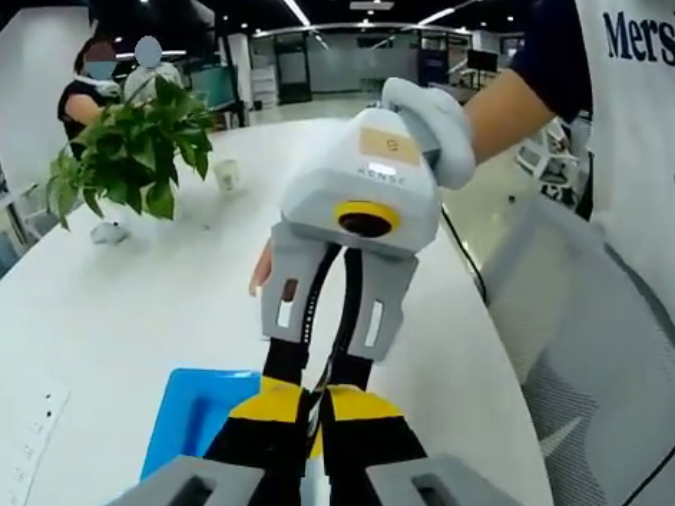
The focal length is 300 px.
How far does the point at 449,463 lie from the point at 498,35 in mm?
7014

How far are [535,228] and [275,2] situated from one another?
5.562m

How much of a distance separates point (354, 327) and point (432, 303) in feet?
0.880

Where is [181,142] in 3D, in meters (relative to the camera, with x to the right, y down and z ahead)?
(-0.283, -0.204, 0.474)

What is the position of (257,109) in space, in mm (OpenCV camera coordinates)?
(-1670, -3079, 5776)

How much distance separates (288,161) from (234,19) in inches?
213.08

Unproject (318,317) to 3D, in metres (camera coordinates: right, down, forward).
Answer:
(-0.024, 0.085, 0.390)

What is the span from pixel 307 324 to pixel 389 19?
21.717ft

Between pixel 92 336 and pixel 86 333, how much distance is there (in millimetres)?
19

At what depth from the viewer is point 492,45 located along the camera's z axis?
14.727 feet

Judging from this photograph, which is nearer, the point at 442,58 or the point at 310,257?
the point at 310,257

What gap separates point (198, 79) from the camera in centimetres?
137.5

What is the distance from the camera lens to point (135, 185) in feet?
1.464

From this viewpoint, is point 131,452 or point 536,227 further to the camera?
point 536,227

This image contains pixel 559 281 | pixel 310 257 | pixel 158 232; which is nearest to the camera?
pixel 310 257

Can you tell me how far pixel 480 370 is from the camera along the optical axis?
302mm

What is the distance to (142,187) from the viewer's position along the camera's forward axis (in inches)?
18.29

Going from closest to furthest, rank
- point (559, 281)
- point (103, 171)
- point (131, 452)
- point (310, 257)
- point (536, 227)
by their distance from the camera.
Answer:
point (310, 257)
point (131, 452)
point (559, 281)
point (536, 227)
point (103, 171)

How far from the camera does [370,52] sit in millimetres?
5130

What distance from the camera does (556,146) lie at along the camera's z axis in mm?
1554

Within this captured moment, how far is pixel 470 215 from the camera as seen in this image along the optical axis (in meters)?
2.172

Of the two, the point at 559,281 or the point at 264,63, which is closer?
the point at 559,281

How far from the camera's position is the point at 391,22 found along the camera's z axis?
472.7 cm
